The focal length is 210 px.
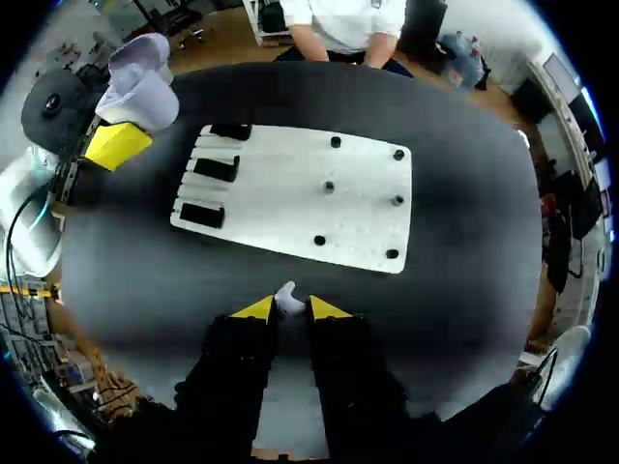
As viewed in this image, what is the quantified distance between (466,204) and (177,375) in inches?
19.19

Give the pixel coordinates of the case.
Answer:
(140, 89)

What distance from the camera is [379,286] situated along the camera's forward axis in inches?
8.18

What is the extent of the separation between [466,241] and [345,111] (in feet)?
0.798

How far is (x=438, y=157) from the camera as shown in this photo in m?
0.226

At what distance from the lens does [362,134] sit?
0.241 m

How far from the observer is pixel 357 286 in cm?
21.0

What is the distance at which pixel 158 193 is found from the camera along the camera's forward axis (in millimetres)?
258

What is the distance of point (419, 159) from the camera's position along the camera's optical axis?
0.228m

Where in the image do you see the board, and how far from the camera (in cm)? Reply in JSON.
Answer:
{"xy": [290, 227], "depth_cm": 22.2}

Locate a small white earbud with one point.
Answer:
(286,299)

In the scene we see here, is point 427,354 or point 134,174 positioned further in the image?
point 134,174

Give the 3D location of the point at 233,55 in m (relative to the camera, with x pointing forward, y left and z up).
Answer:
(1.323, 0.596, 1.564)

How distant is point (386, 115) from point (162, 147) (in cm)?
35.9

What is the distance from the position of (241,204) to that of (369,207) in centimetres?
14.7

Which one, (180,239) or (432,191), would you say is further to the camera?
(180,239)

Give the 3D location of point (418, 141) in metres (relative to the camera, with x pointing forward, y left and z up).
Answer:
(0.232, -0.166, 0.117)

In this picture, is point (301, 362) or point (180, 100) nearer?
point (301, 362)

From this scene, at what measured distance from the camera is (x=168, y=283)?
9.10 inches

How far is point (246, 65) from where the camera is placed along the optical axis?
295mm
